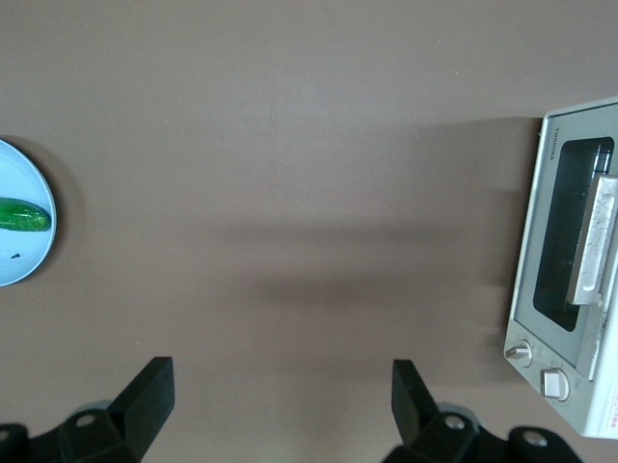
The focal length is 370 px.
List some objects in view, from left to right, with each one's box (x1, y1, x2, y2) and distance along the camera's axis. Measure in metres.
- green cucumber: [0, 198, 51, 232]; 0.526 m
- blue plate: [0, 140, 57, 286]; 0.560 m
- white toaster oven: [505, 97, 618, 439]; 0.442 m

